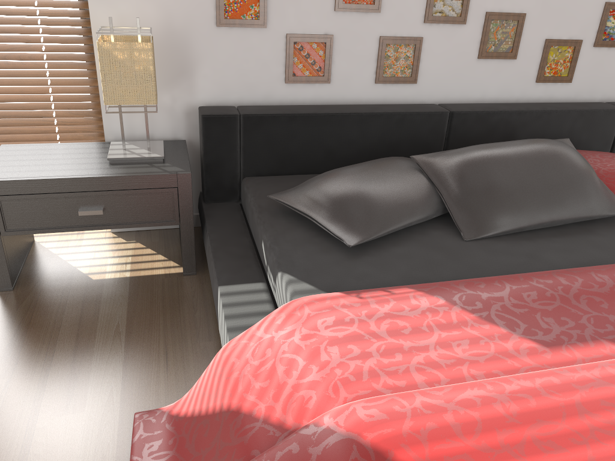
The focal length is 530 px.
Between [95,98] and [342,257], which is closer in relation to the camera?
[342,257]

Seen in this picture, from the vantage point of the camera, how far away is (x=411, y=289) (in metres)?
1.43

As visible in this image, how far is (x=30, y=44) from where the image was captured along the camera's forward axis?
2.28 meters

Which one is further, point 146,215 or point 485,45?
point 485,45

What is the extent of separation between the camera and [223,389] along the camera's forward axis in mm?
1268

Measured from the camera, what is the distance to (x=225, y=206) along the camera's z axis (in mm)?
2218

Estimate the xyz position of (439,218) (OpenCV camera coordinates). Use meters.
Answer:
(0.48, -0.04, 1.92)

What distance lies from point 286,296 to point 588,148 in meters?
1.92

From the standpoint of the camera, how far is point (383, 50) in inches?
91.0

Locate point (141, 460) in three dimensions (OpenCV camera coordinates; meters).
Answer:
(-0.40, 0.55, 1.28)

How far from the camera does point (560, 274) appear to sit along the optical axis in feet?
5.01

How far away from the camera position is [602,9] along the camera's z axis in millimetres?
2494

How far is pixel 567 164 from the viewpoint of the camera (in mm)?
1948

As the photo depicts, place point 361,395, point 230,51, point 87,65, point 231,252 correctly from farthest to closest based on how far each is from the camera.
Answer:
1. point 87,65
2. point 230,51
3. point 231,252
4. point 361,395

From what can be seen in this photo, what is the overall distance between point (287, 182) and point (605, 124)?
159cm

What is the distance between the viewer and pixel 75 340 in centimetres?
170

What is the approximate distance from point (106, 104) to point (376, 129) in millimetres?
1081

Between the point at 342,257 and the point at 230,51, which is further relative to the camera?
the point at 230,51

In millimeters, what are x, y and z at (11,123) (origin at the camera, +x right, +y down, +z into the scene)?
(-1297, -468, 2336)

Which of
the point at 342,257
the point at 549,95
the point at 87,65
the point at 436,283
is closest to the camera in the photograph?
the point at 436,283

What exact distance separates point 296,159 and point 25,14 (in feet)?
4.09

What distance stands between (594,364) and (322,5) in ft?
5.50

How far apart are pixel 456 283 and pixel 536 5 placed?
1618 mm
